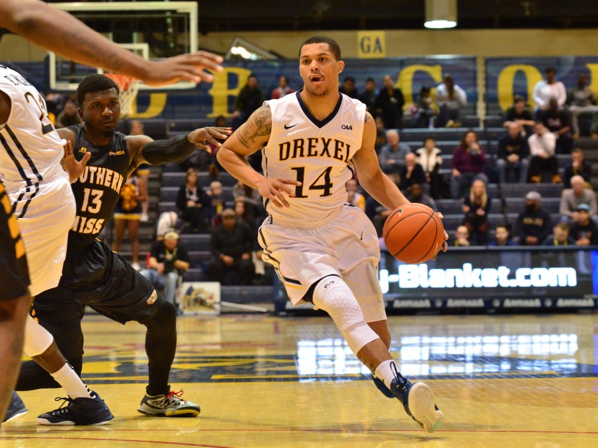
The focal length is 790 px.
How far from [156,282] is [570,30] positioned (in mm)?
16557

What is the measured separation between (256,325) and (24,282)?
9.28m

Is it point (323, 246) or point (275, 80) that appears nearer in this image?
point (323, 246)

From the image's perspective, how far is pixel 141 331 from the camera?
448 inches

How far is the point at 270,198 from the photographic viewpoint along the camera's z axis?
4536mm

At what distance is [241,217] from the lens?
15633 mm

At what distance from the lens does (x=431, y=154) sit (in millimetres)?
17059

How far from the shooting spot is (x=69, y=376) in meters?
4.67

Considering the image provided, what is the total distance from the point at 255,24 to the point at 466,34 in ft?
21.9

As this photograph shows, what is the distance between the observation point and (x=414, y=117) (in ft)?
65.4

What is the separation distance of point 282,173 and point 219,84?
15.6m

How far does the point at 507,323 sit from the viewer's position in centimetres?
1174

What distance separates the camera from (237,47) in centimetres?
2347

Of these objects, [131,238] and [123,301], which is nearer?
[123,301]

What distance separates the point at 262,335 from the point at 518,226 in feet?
23.9

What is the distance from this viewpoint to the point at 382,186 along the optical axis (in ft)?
17.3

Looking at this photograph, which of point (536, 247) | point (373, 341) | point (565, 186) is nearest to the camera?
point (373, 341)

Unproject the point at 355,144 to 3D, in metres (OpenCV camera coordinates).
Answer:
(0.37, -0.51, 5.07)

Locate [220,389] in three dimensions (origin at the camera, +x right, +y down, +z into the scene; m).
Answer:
(-0.58, 1.23, 5.85)

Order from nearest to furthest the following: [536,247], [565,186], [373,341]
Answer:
[373,341] → [536,247] → [565,186]

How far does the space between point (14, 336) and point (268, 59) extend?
725 inches

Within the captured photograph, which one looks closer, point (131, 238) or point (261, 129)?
point (261, 129)

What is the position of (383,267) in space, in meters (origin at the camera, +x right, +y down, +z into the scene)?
(1.47, 0.75, 13.66)
